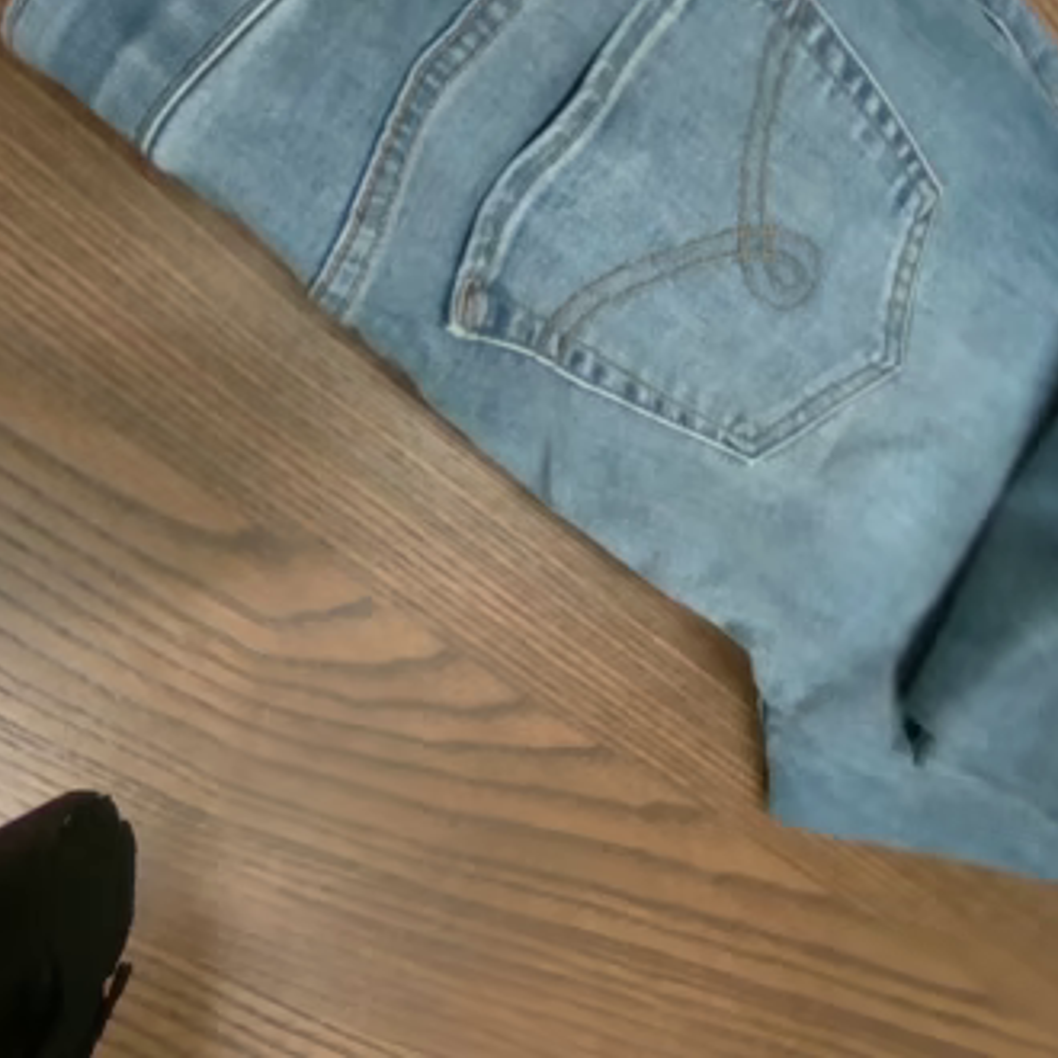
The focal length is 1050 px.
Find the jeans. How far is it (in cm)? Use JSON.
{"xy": [694, 226], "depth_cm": 31.9}
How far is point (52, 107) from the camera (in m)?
0.261
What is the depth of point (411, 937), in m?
0.338
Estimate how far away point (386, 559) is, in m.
0.312
